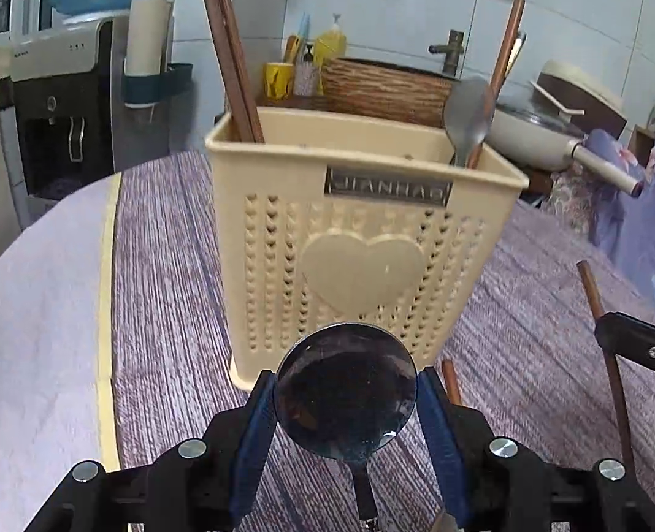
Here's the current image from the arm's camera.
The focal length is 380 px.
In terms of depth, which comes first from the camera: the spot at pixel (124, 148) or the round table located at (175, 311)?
round table located at (175, 311)
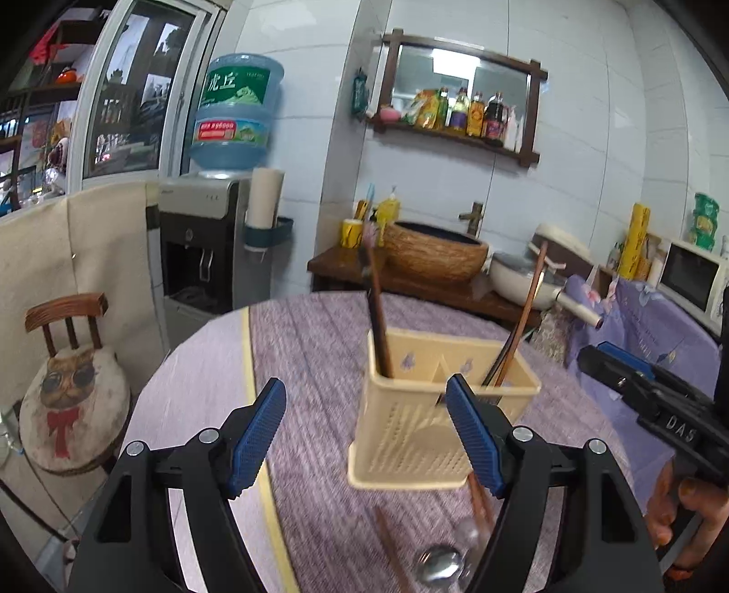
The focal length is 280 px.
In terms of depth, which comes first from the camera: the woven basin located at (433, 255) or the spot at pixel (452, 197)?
woven basin located at (433, 255)
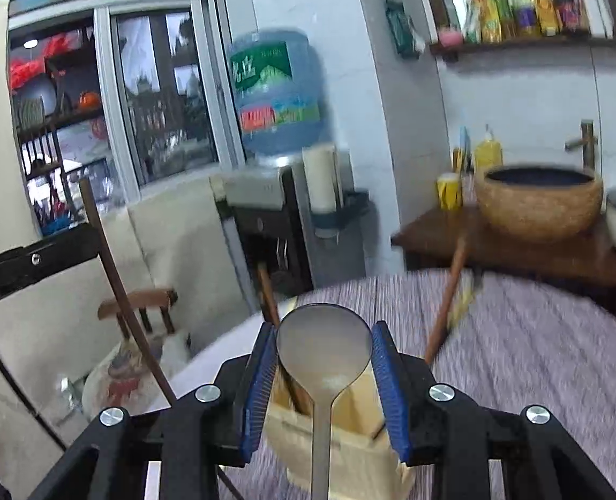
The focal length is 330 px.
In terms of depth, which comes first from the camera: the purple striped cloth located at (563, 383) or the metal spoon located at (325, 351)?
metal spoon
